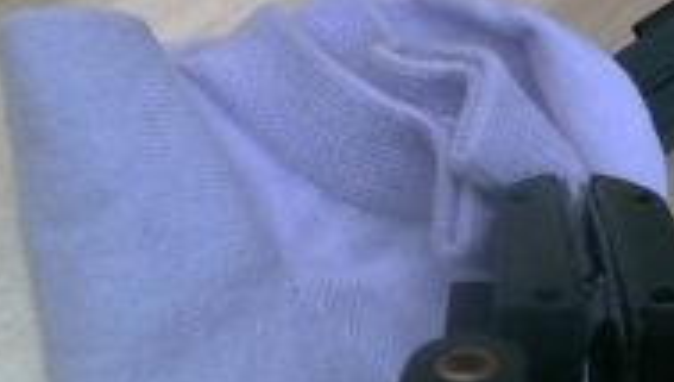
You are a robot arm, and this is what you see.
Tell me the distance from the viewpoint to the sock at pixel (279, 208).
12.2 centimeters

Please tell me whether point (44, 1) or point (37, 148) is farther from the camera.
point (44, 1)

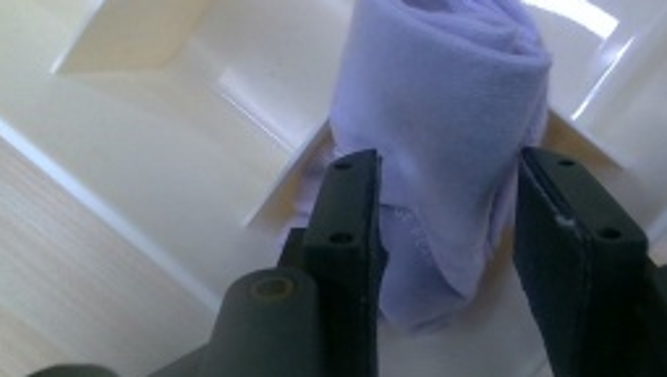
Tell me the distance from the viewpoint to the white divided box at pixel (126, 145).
13.1 centimeters

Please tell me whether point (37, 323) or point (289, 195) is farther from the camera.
point (37, 323)

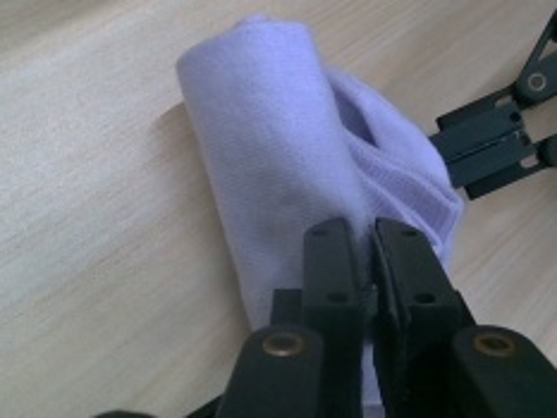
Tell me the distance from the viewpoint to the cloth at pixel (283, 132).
9.6 centimeters

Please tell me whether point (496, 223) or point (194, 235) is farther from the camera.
point (496, 223)

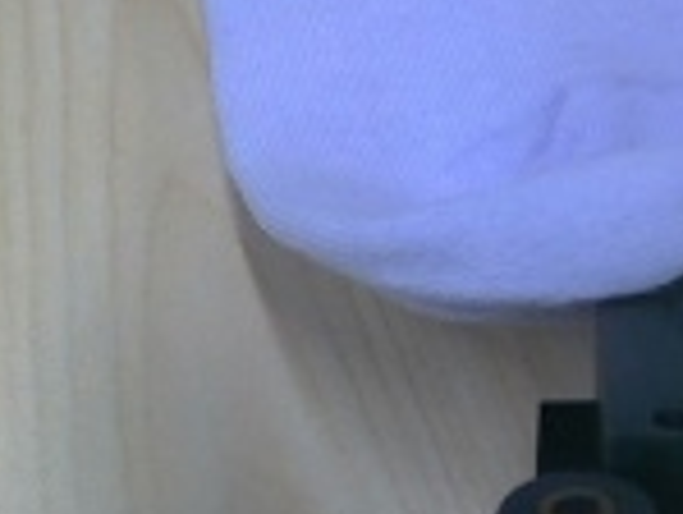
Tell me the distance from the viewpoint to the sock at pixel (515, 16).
12.6 centimeters

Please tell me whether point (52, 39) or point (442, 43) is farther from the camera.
point (52, 39)

